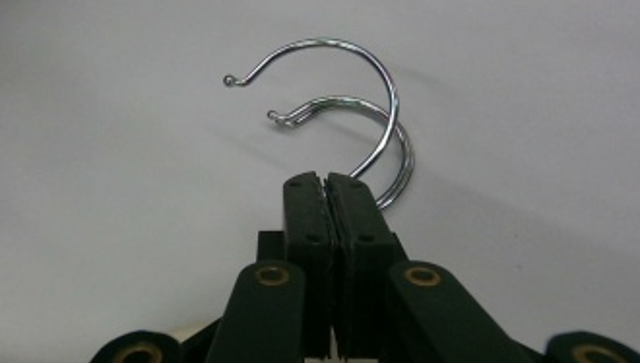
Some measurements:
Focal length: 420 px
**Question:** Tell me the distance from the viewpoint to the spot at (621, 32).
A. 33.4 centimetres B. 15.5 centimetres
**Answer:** B

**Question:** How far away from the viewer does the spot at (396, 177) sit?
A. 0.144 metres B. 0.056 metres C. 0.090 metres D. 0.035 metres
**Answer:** A

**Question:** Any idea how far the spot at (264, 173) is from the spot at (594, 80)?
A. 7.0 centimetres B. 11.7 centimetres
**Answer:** B

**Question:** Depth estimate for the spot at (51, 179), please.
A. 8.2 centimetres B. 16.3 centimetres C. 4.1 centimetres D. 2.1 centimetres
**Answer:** B

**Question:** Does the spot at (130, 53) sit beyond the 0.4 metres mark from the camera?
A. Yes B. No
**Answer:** B

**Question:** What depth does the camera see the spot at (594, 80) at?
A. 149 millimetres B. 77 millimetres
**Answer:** A

